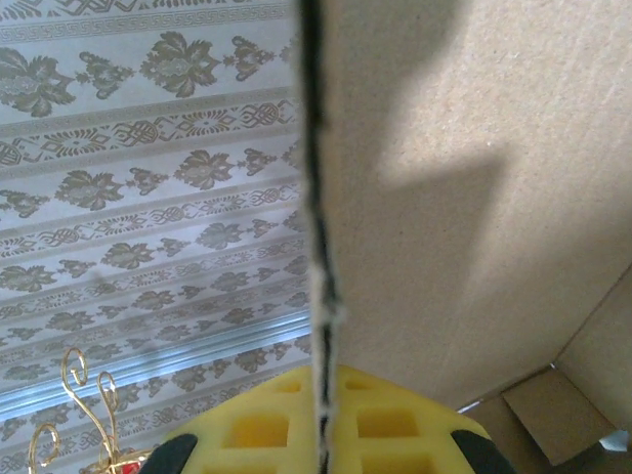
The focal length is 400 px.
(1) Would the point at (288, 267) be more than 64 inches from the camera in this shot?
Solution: no
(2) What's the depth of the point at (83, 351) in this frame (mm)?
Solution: About 762 millimetres.
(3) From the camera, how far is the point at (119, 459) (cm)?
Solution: It's 41.4 centimetres away.
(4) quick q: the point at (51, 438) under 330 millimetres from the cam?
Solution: no
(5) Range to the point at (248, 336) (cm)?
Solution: About 89.3 centimetres.
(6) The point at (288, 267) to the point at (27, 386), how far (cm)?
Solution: The distance is about 58.1 centimetres.
